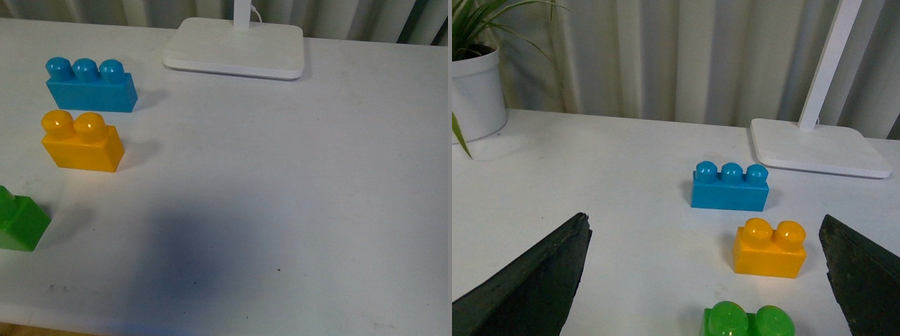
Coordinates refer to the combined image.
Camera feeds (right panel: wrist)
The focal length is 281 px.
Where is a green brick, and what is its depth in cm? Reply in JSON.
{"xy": [746, 322], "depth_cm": 19.4}
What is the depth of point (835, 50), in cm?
46.5
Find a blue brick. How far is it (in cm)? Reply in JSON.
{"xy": [730, 186], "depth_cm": 35.0}
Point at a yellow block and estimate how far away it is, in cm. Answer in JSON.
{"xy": [770, 248], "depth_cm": 26.9}
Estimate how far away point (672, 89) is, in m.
0.644
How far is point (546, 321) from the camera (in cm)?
7.5
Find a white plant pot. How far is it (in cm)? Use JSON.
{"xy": [476, 92], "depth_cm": 45.4}
